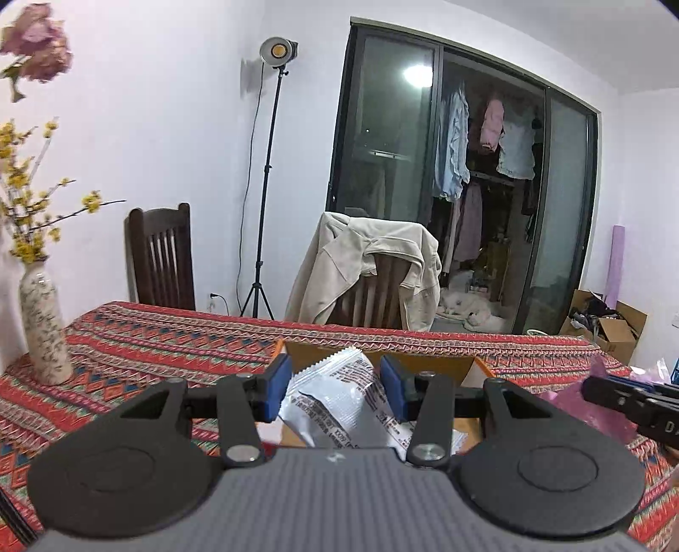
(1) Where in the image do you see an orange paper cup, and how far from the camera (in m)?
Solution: I don't see an orange paper cup.
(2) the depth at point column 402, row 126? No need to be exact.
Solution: 2.0 meters
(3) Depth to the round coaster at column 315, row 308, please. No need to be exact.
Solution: No round coaster in view, so I can't say.
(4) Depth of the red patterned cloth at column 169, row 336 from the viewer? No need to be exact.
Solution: 0.6 meters
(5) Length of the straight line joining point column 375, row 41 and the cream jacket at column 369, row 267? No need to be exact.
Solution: 1.7 meters
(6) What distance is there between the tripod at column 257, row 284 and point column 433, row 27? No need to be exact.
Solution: 2.2 meters
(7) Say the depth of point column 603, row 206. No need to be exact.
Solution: 2.0 meters
